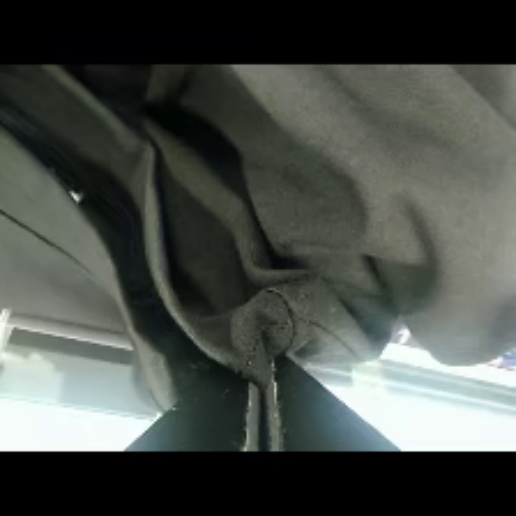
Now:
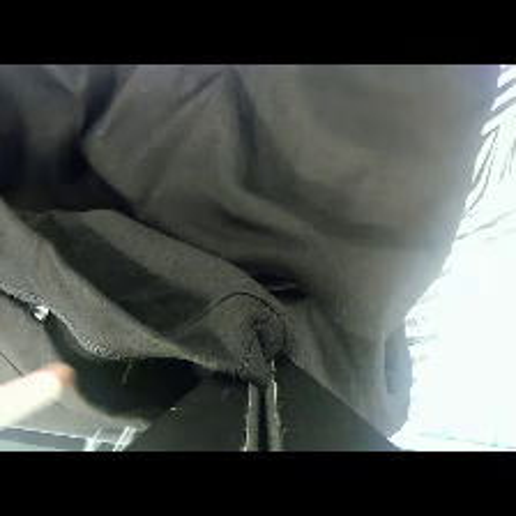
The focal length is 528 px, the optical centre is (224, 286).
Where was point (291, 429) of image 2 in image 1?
on the gripper
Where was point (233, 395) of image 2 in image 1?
on the gripper
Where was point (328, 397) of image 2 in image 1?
on the gripper
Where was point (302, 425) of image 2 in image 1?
on the gripper
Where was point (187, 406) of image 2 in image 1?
on the gripper
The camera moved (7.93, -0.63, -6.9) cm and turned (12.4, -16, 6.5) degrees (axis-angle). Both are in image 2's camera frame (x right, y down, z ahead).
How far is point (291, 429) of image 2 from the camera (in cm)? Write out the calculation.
Same point in image 1: it moves with the camera, so can't triangulate
Depth ≈ 11.5 cm
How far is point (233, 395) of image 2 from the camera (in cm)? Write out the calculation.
Same point in image 1: it moves with the camera, so can't triangulate
Depth ≈ 13.1 cm
